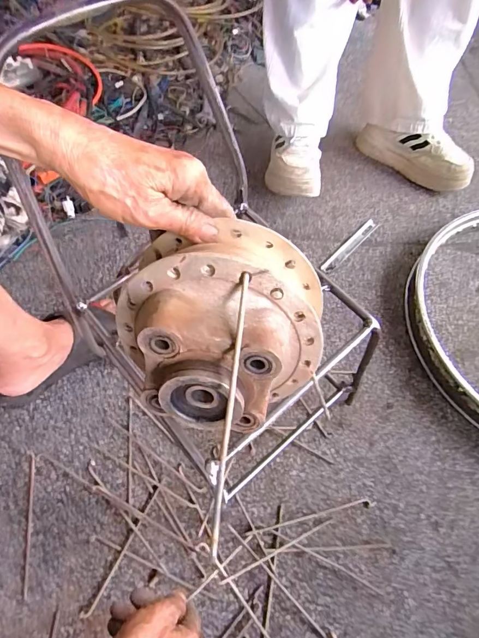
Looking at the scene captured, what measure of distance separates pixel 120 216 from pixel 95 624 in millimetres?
472

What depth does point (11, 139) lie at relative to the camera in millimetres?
243

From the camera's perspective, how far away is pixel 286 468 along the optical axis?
22.18 inches

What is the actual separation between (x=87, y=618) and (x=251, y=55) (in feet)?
3.98

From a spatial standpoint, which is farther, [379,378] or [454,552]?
[379,378]

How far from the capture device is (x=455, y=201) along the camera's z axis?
0.86 meters

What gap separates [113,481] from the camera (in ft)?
1.78

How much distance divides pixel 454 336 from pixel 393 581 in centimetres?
39.0

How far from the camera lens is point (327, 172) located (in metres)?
0.87

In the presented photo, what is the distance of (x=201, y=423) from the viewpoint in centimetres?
28.7

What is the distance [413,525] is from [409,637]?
121mm

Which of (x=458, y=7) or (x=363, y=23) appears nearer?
(x=458, y=7)

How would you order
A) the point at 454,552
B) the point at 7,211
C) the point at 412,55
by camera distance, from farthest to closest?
the point at 412,55
the point at 7,211
the point at 454,552

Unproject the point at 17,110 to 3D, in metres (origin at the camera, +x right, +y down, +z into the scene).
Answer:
(-0.127, -0.120, 0.231)

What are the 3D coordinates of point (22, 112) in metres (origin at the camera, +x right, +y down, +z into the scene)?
(-0.125, -0.119, 0.232)

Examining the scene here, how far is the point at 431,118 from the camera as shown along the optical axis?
2.710ft

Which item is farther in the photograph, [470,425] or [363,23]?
[363,23]

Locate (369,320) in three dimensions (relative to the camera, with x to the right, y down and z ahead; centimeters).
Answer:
(14.0, 0.2, 43.7)

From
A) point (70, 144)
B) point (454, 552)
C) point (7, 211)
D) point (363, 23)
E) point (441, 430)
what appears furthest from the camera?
point (363, 23)

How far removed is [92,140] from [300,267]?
169 millimetres

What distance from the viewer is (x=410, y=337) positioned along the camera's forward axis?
68.3 centimetres

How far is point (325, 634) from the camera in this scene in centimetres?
47.0

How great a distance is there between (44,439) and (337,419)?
1.380 feet
